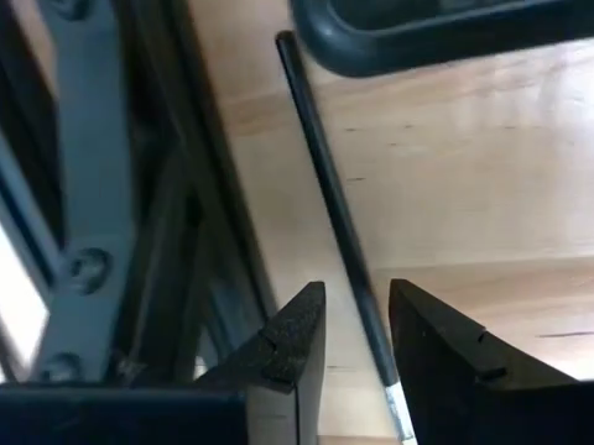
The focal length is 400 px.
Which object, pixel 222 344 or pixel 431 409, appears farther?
pixel 222 344

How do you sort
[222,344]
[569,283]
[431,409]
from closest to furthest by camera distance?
[431,409] < [569,283] < [222,344]

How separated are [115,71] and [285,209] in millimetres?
55

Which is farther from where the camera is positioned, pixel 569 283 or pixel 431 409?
pixel 569 283

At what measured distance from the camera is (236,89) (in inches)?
4.24

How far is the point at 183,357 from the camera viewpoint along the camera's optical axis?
0.088m

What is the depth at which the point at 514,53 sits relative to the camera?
83 millimetres

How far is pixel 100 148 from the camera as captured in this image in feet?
0.277

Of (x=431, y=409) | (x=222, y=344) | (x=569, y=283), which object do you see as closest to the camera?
(x=431, y=409)

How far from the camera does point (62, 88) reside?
8.5 centimetres

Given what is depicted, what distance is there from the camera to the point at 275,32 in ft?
0.322

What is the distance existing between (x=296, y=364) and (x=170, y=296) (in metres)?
0.038

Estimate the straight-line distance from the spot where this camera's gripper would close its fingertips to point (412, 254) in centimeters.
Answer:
1.9

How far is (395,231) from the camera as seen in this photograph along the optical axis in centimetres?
10.9

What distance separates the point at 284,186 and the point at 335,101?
1.11 inches

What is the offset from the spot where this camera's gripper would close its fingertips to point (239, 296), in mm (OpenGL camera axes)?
(-34, -2, -15)

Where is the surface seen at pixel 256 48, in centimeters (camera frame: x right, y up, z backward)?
(-1.0, 4.4, -10.2)

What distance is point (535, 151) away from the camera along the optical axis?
89 millimetres

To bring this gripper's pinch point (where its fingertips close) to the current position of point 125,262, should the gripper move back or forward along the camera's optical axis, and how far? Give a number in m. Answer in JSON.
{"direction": "back", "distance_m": 0.028}

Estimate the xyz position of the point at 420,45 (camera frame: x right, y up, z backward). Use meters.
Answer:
(0.026, 0.037, -0.083)

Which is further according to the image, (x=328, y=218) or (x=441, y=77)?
(x=328, y=218)

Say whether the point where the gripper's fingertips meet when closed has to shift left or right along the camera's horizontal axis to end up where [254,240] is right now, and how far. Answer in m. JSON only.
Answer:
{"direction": "left", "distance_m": 0.030}

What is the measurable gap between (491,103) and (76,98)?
90 millimetres

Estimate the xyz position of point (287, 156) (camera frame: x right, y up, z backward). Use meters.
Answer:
(-0.002, 0.018, -0.111)

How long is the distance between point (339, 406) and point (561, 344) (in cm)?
7.7

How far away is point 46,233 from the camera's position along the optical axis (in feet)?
0.407
